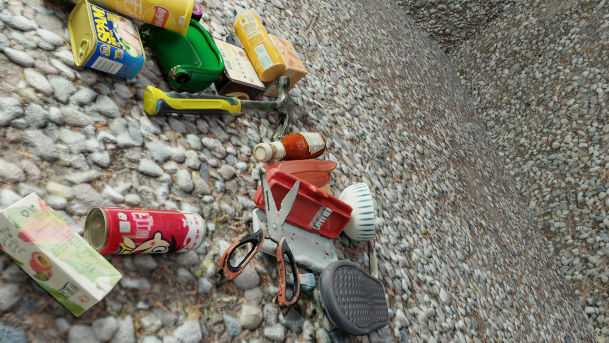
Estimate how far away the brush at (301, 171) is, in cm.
80.5
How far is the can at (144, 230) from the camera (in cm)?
52.8
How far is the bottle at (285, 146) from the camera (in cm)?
85.7
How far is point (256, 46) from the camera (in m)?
0.872
